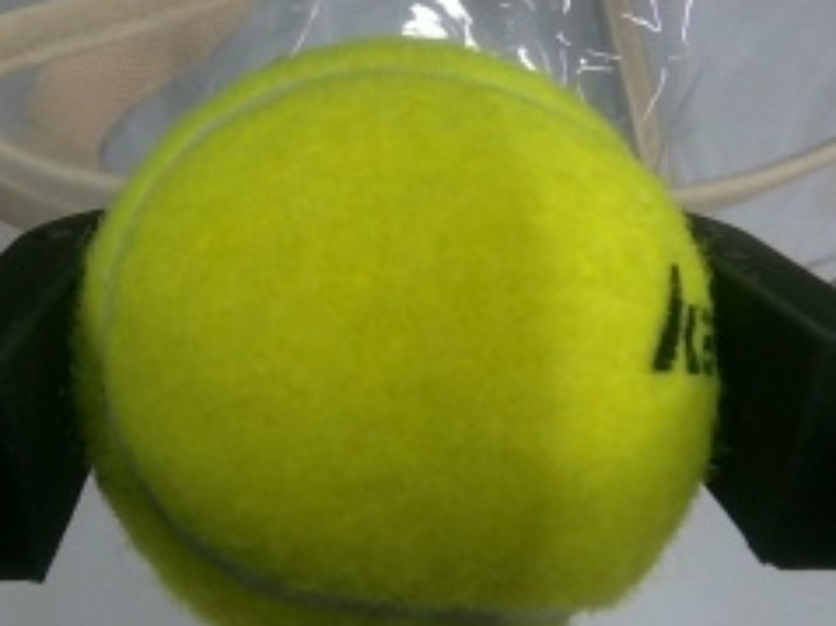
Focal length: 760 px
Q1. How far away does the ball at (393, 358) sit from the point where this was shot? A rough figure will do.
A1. approximately 3 inches

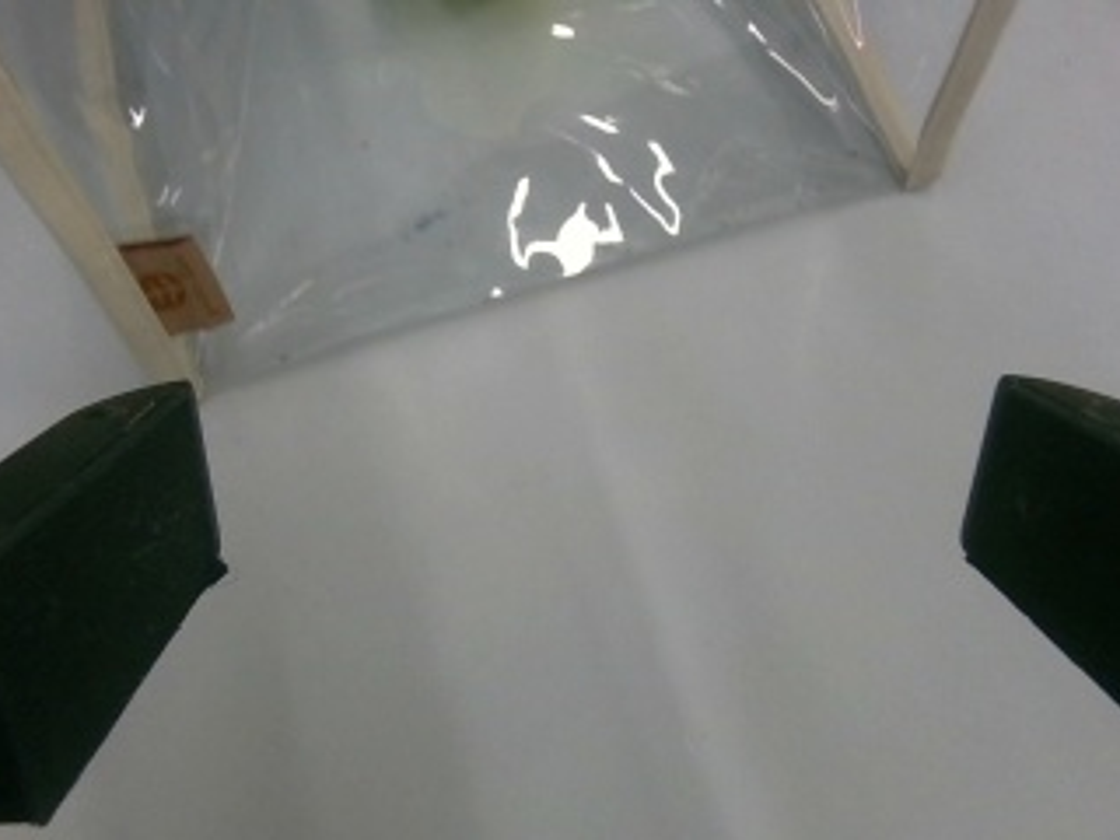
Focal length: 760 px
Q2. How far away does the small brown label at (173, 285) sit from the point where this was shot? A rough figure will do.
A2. approximately 8 inches

